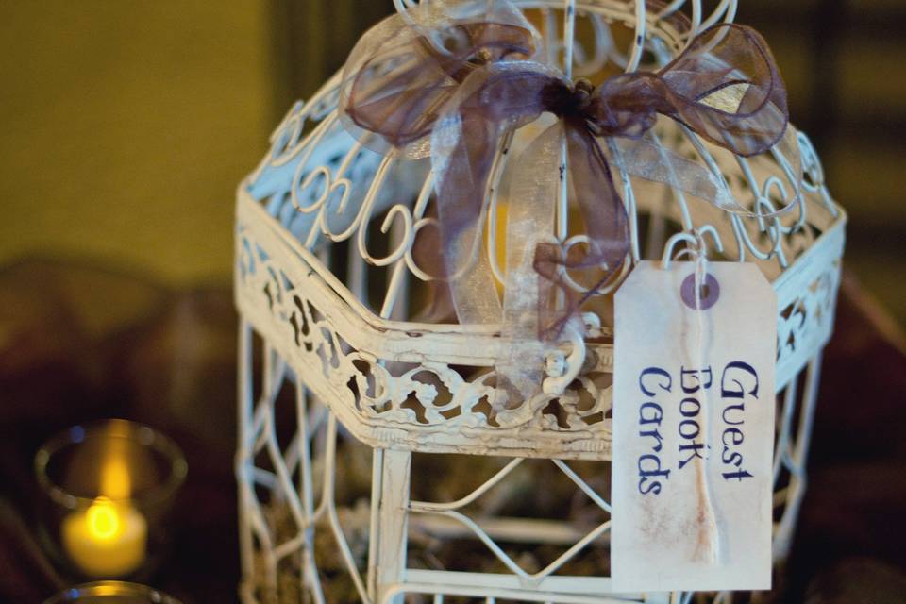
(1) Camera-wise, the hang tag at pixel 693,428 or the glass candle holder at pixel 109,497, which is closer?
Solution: the hang tag
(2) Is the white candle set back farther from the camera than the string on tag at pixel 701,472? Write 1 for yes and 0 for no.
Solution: 1
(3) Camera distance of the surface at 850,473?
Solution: approx. 77.3 cm
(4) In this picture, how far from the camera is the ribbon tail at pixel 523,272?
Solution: approx. 57.2 cm
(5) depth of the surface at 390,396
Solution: approx. 59.3 cm
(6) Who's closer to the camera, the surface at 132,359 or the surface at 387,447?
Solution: the surface at 387,447
